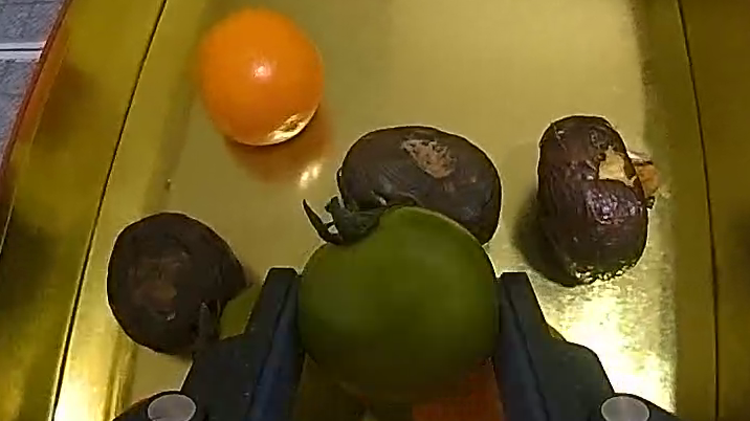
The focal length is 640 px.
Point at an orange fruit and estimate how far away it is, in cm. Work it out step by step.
Position in the image: (255, 61)
Edge pixels: (258, 8), (258, 145)
Size in the image = 145 - 8 = 137 px
True size ≈ 3.6 cm
Distance from the camera = focal length * true size / size in the image = 640 * 3.6 / 137 = 16.8 cm
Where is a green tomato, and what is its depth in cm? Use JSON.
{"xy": [394, 307], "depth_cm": 9.9}
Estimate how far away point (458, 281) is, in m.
0.10
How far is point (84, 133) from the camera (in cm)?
16.3
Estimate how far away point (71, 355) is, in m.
0.15
